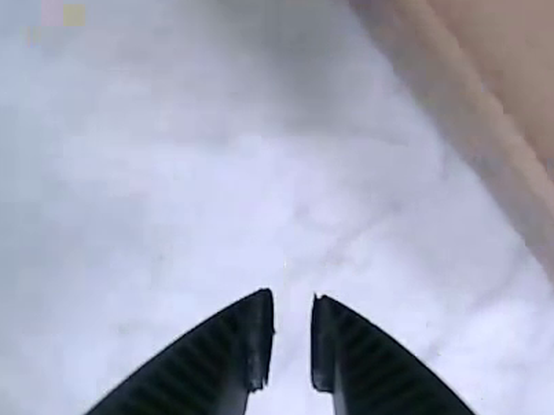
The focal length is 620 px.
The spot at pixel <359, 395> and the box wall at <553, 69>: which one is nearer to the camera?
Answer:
The spot at pixel <359, 395> is closest.
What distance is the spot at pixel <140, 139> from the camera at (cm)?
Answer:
Estimated at 17 centimetres.
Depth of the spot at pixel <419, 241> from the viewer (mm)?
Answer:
It's 181 millimetres away.
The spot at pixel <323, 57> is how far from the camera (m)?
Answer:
Roughly 0.17 metres from the viewpoint.
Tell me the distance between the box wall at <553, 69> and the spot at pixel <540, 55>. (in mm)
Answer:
Roughly 5 millimetres in a straight line.
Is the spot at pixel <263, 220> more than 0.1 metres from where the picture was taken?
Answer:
yep
